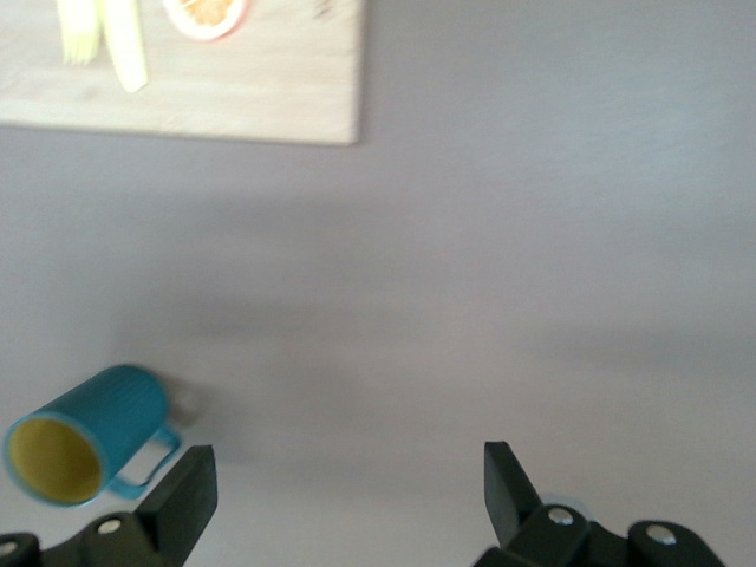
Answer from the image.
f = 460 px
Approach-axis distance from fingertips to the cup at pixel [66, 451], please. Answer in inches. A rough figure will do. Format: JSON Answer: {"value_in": 8}
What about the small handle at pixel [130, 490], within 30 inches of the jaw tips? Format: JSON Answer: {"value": true}
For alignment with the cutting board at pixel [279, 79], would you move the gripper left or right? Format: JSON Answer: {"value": "left"}
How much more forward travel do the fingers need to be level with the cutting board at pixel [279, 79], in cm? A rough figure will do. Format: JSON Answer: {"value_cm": 21}
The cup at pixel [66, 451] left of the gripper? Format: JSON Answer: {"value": true}
